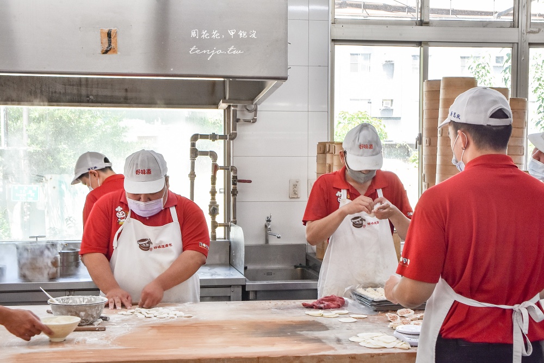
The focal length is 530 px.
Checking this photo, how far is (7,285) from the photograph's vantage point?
3383mm

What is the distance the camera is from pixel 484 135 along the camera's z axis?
165 centimetres

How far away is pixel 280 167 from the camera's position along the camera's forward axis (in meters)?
4.45

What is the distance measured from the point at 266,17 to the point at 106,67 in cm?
72

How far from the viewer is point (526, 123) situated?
4.74m

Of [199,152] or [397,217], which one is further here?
[199,152]

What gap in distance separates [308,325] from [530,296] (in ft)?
2.97

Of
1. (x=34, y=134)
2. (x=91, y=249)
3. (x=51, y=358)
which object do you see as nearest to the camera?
(x=51, y=358)

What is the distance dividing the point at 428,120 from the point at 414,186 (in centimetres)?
101

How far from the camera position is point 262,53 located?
2.34 meters

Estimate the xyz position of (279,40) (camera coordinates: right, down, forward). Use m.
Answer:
(0.03, -0.63, 2.36)

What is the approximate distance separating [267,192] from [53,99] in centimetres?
183

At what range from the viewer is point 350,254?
3.02 m

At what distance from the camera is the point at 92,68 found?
7.32 feet

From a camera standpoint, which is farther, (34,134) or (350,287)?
(34,134)

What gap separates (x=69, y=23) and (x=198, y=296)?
1.59m

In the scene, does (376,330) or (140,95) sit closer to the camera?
(376,330)

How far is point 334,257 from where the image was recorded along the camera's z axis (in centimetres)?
303

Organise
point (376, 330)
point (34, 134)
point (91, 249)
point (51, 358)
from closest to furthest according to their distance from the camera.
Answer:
point (51, 358)
point (376, 330)
point (91, 249)
point (34, 134)

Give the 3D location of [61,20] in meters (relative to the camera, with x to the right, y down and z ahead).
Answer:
(-0.87, -0.67, 2.20)

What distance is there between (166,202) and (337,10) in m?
2.68

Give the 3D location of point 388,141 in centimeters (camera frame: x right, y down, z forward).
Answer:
(105, -36, 479)

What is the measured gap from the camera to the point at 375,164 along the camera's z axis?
115 inches
